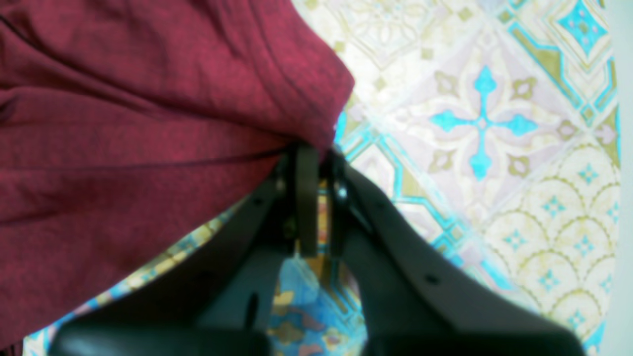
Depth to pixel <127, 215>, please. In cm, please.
14.2

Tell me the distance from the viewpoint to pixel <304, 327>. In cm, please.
15.4

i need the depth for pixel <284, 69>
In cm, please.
13.7

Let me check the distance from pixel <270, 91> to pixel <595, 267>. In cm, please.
20.5

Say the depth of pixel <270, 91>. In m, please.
0.139

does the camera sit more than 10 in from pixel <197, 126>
Nope.

